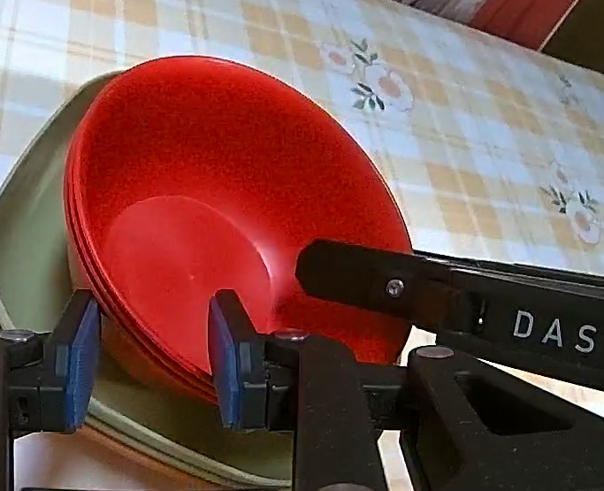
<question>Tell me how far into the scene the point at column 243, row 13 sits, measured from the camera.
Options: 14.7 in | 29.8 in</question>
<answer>14.7 in</answer>
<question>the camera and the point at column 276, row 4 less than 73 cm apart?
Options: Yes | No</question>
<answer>Yes</answer>
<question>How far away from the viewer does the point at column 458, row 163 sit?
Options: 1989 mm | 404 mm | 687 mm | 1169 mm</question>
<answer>404 mm</answer>
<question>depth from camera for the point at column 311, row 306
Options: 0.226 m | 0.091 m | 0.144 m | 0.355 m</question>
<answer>0.226 m</answer>
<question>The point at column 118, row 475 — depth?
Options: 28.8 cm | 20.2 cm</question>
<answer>20.2 cm</answer>
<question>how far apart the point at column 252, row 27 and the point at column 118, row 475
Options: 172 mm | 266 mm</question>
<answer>266 mm</answer>
